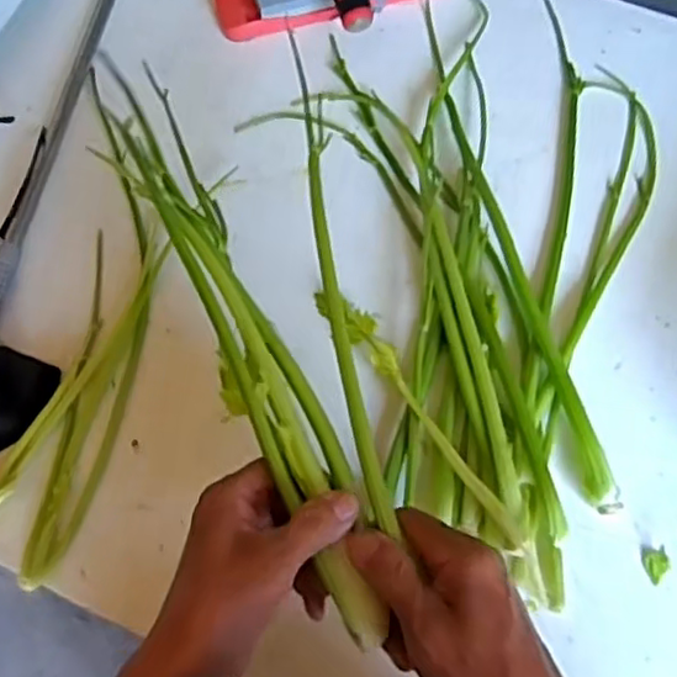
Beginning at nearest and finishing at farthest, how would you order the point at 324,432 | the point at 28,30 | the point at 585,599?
1. the point at 324,432
2. the point at 585,599
3. the point at 28,30

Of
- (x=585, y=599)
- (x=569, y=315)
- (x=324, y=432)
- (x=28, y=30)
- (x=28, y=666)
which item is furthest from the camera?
(x=28, y=666)

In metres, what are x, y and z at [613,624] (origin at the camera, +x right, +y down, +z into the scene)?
(0.189, 0.196, 0.578)

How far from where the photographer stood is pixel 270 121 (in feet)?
2.277

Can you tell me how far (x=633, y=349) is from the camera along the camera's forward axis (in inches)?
25.21

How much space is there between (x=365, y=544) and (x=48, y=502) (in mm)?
265

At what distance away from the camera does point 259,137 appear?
685mm

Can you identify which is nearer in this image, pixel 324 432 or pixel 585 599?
pixel 324 432

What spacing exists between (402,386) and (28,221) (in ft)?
1.125

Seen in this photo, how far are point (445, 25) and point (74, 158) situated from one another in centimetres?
37.6

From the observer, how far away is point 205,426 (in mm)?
601

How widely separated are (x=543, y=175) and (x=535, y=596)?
34.7 cm

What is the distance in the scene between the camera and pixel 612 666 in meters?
0.571

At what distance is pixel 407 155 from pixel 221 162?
0.165 metres

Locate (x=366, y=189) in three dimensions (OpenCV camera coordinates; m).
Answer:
(0.024, -0.133, 0.675)

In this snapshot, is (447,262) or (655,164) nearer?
(447,262)

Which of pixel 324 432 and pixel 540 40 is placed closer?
pixel 324 432

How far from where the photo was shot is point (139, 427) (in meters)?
0.599

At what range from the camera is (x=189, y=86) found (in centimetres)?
69.8

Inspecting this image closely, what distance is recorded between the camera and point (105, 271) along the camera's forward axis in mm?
635

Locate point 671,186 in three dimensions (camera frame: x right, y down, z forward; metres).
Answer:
(0.290, -0.135, 0.688)

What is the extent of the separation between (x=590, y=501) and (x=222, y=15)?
535mm

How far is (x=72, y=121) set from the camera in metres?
0.669
